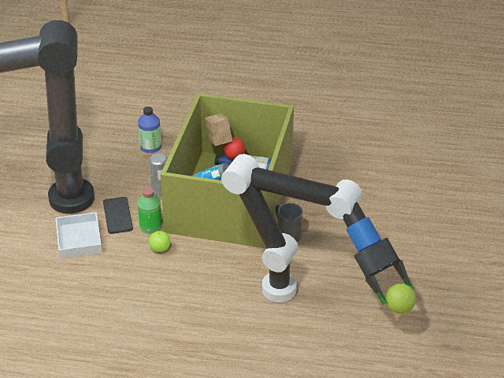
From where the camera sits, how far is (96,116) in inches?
140.72

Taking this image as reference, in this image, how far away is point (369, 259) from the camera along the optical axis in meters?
2.748

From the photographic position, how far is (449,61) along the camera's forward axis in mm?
3827

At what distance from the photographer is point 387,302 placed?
9.014ft

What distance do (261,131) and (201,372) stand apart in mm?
878

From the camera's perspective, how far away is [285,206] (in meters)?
3.106

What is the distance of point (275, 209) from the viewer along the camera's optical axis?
3.179 m

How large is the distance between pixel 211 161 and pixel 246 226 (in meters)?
0.401

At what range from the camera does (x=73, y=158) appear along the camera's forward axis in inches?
121.55

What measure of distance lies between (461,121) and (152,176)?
1058mm

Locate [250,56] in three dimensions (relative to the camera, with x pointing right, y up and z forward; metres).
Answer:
(-0.004, 0.472, 3.849)

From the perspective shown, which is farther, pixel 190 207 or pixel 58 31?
pixel 190 207

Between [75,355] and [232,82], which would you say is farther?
[232,82]

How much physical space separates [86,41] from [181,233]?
3.628ft

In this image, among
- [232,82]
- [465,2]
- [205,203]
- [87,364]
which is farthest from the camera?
[465,2]

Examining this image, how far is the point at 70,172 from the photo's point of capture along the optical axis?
3.119m

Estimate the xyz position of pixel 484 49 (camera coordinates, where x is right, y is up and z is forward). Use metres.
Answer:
(0.835, 0.502, 3.885)

